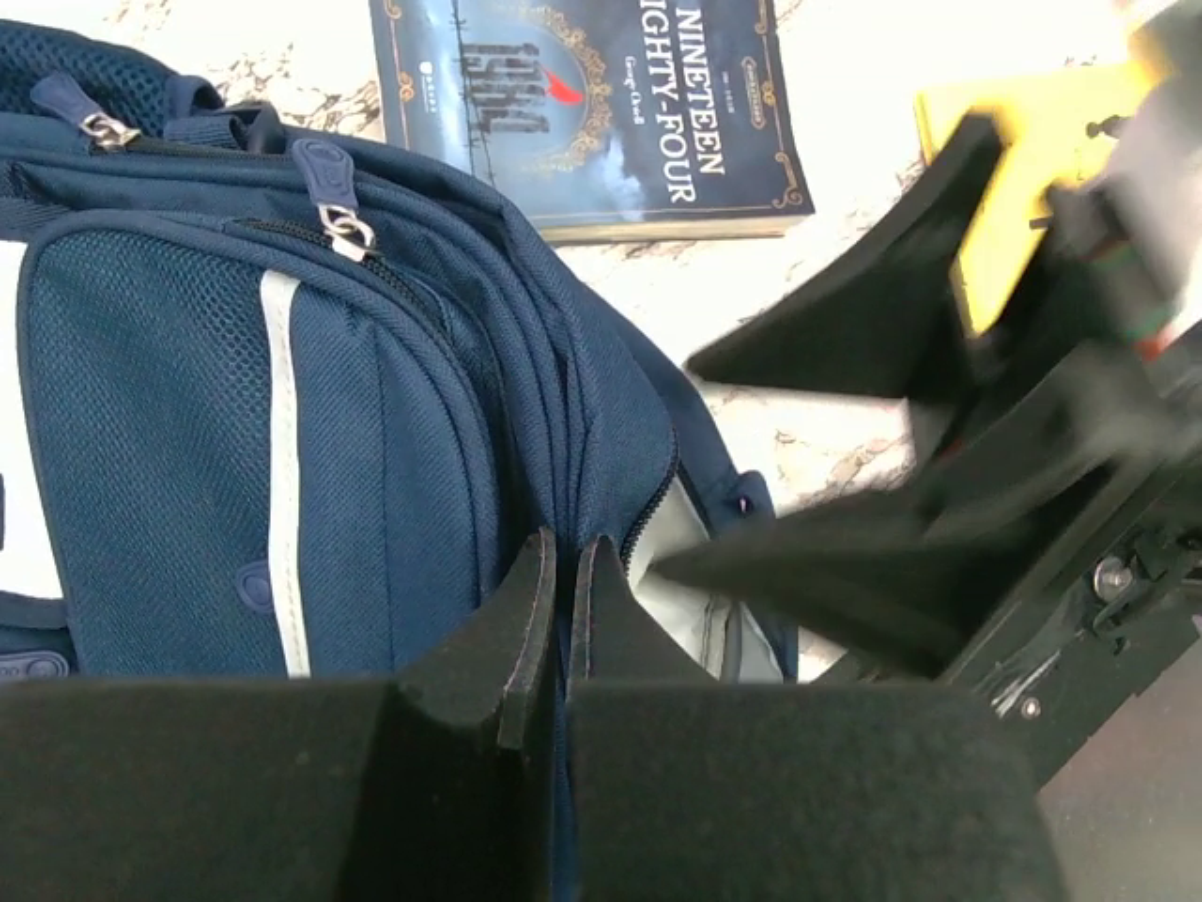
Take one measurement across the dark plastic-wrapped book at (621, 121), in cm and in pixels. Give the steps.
Real size ≈ 20.5 cm
Edge pixels: (385, 121), (787, 121)
Size in the image = 787 - 385 = 402 px
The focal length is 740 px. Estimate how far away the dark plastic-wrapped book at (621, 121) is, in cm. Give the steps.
Distance = focal length · real size / size in the image = 740 · 20.5 / 402 = 37.7 cm
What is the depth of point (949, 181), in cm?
20.2
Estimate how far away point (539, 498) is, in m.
0.14
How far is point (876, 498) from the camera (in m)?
0.17
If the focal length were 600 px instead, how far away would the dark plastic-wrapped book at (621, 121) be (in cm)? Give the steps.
Distance = focal length · real size / size in the image = 600 · 20.5 / 402 = 30.6 cm
